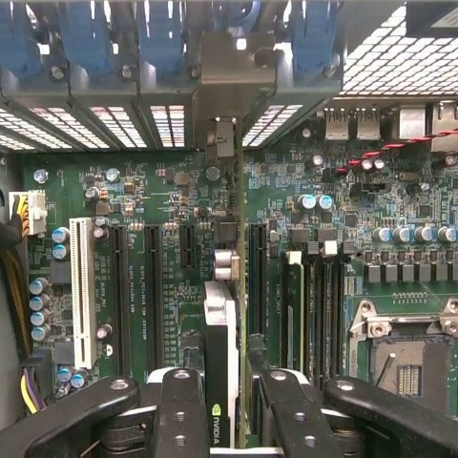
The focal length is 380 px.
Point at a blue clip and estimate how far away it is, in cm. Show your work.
Location: (87, 39)
Edge pixels: (64, 44), (108, 35)
Span in pixels = √((108 - 64)² + (44 - 35)²) = 45 px
Real span ≈ 1.2 cm
Depth = focal length · real span / span in pixels = 380 · 1.2 / 45 = 10.1 cm
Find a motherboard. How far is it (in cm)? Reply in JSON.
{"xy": [154, 191], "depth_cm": 22.2}
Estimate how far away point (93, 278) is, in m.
0.220
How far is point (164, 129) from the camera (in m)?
0.162
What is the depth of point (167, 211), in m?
0.222
